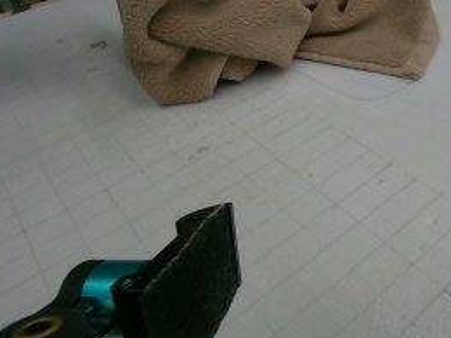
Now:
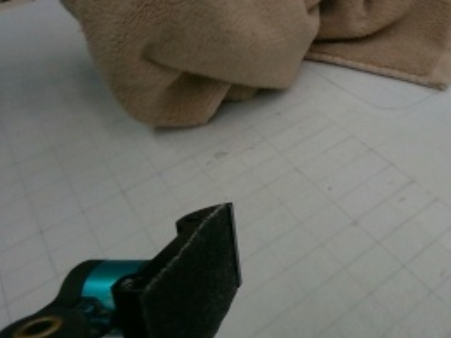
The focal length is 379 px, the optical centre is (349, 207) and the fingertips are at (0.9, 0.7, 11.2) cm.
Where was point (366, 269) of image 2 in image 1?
[348, 247]
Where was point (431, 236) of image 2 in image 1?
[410, 213]
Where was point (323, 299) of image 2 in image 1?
[306, 277]
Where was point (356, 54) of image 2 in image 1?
[332, 49]
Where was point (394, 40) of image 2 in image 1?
[369, 35]
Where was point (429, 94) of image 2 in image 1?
[403, 84]
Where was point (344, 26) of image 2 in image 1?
[320, 23]
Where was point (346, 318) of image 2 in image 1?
[329, 293]
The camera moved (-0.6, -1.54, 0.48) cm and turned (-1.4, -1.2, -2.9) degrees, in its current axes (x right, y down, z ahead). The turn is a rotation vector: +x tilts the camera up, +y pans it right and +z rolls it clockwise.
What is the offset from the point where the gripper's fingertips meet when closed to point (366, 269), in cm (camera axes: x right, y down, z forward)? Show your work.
Match in image 1: (348, 247)
Lens distortion: small
Without the rotation = (348, 247) rotated by (1.4, 1.2, 2.9) degrees = (354, 238)
Parallax in y = 238 - 269 = -31 px
Pixels from centre = 238 - 207 = 31 px
Depth = (focal length * move down - pixels from centre * move ahead) / parallax = (379 * (-1.54) - 31 * 0.48) / (-31) = (-583.66 - 14.88) / (-31) = -598.54 / (-31) = 19.3 cm
Right of the camera = (x - centre x) * depth / focal length = (366 - 349) * 19.3 / 379 = 0.9 cm
Down from the camera = (y - centre y) * depth / focal length = (269 - 207) * 19.3 / 379 = 3.2 cm
From the fingertips = (right, down, depth) - fingertips = (0.9, 3.2, 19.3) - (0.9, 0.7, 11.2) = (0.0, 2.5, 8.1) cm
Is that point where the fingertips would close? no
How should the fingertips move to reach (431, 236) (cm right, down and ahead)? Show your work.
Match in image 1: (410, 213)
Lens distortion: small
Without the rotation = (410, 213) rotated by (1.4, 1.2, 2.9) degrees = (418, 207)
Parallax in y = 207 - 236 = -29 px
Pixels from centre = 207 - 207 = 0 px
Depth = (focal length * move down - pixels from centre * move ahead) / parallax = (379 * (-1.54) - 0 * 0.48) / (-29) = (-583.66 - 0) / (-29) = -583.66 / (-29) = 20.1 cm
Right of the camera = (x - centre x) * depth / focal length = (431 - 349) * 20.1 / 379 = 4.3 cm
Down from the camera = (y - centre y) * depth / focal length = (236 - 207) * 20.1 / 379 = 1.5 cm
From the fingertips = (right, down, depth) - fingertips = (4.3, 1.5, 20.1) - (0.9, 0.7, 11.2) = (3.4, 0.8, 8.9) cm
Is that point where the fingertips would close? no
